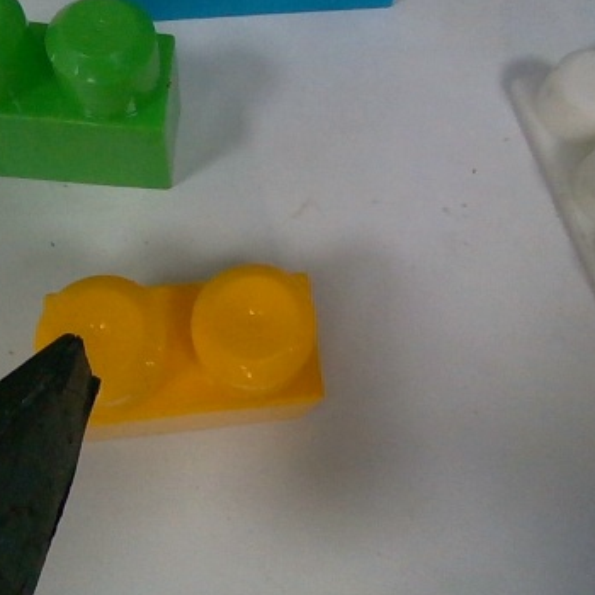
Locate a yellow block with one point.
192,349
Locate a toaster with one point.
No toaster visible
